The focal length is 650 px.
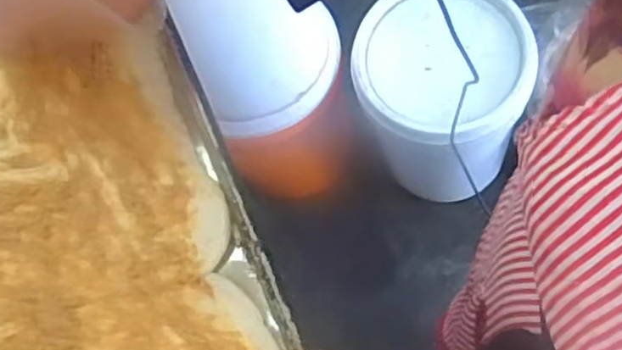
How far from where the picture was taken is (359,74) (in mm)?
1113

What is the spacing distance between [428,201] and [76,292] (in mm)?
1122

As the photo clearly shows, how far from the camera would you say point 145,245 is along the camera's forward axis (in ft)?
1.205

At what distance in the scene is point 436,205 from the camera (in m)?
1.413

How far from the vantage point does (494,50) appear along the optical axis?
1090mm

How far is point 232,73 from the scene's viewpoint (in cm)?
102.0

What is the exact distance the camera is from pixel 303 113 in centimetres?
110.2

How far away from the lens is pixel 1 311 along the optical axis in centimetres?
36.8

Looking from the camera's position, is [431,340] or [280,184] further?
[280,184]

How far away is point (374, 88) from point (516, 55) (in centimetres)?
24.4

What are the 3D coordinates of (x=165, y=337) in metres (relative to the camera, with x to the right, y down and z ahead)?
(-0.072, 0.084, 0.347)

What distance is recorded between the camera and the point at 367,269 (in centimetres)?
134.1

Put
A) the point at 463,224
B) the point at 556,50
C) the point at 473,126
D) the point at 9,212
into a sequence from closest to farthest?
the point at 9,212, the point at 473,126, the point at 556,50, the point at 463,224

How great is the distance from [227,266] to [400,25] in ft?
2.778

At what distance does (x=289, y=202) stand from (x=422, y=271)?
31.9 centimetres

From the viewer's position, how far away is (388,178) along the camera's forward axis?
144.4cm

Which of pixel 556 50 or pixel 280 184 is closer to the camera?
pixel 556 50

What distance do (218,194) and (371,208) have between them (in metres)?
1.068

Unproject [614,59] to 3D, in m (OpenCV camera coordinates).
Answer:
(0.111, -0.043, 0.227)

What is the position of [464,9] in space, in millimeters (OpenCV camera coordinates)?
(270, -287, 1138)

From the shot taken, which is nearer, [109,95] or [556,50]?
[109,95]

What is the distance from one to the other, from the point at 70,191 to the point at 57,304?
0.065 meters

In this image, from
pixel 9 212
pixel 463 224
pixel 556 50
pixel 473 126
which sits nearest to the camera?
pixel 9 212
